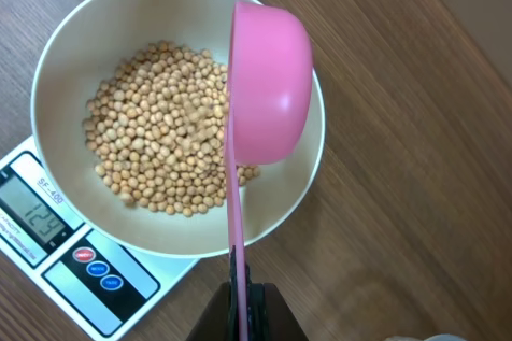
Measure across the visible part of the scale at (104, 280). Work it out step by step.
Actual span ≈ 15.2 cm
Opposite edges: (1, 159), (152, 306)
Apparent span = √((152 − 1)² + (306 − 159)²) = 211 px
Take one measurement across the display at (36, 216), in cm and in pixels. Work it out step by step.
Actual span ≈ 5.1 cm
Opposite edges: (4, 184), (55, 235)
Apparent span = √((55 − 4)² + (235 − 184)²) = 72 px
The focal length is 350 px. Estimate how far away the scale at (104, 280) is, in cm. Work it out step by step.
Distance from the camera = focal length × actual span / apparent span = 350 × 15.2 / 211 = 25.2 cm
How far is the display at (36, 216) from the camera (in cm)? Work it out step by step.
Distance from the camera = focal length × actual span / apparent span = 350 × 5.1 / 72 = 24.8 cm
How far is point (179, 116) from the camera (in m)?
0.238
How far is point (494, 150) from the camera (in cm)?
38.8
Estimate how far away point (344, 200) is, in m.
0.332
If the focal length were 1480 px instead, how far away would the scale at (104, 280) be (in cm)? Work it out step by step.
Distance from the camera = focal length × actual span / apparent span = 1480 × 15.2 / 211 = 106.6 cm
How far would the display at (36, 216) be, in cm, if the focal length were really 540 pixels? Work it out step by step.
Distance from the camera = focal length × actual span / apparent span = 540 × 5.1 / 72 = 38.2 cm
